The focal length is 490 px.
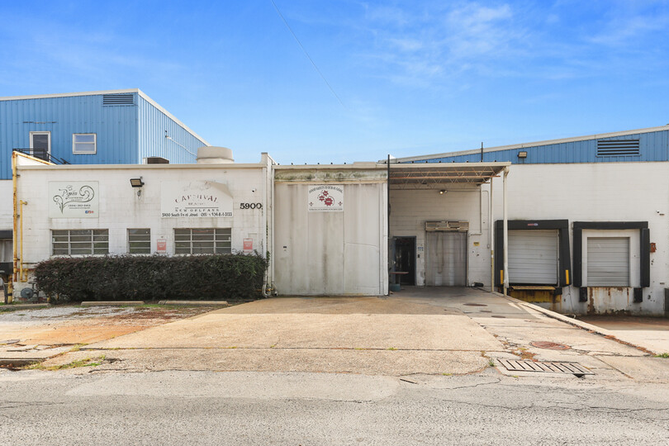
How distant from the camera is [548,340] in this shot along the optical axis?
29.2 ft

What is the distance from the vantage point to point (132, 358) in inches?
299

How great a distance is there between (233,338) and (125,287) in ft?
26.7

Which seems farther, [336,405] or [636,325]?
[636,325]

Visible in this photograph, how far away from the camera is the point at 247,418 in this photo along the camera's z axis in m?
4.84

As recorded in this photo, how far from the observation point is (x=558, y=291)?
2028 centimetres

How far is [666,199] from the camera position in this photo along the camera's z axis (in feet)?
66.2

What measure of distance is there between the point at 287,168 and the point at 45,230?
852 centimetres

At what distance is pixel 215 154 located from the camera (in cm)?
1805

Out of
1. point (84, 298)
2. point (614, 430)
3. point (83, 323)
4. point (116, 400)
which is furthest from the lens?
point (84, 298)

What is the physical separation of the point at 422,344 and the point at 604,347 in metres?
3.10

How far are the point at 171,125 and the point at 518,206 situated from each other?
19053 mm

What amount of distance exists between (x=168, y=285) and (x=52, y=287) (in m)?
3.71

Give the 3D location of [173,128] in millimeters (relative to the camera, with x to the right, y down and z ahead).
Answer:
(-9208, -5432, 28021)

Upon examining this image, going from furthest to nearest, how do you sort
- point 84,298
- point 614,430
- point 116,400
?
point 84,298 > point 116,400 > point 614,430

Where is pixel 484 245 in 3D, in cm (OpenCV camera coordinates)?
(652, 98, 2105)

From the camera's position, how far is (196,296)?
1578 cm

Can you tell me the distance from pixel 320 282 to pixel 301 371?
34.2ft

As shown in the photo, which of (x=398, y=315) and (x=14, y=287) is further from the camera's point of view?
(x=14, y=287)

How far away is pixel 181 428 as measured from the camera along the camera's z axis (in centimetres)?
459

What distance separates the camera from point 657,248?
20.3 metres

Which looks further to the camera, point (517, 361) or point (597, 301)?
point (597, 301)

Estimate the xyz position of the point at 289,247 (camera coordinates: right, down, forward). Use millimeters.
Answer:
(-1583, 856, 17220)
